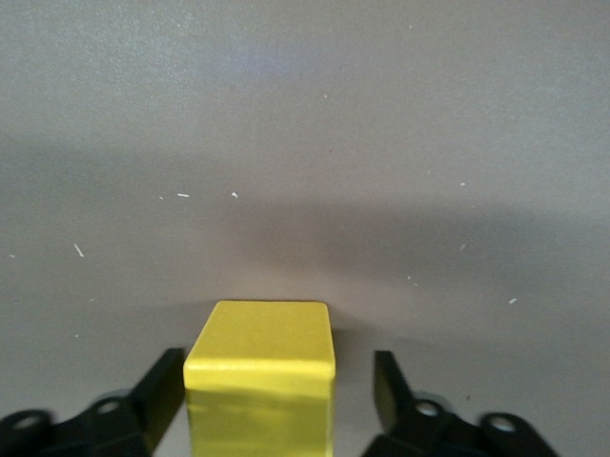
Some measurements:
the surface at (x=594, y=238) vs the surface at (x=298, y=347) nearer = The surface at (x=298, y=347).
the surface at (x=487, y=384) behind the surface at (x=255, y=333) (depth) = 3.4 centimetres.
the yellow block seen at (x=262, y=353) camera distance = 12.7 centimetres.
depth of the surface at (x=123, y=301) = 16.6 centimetres.
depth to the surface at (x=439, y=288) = 16.3 centimetres.
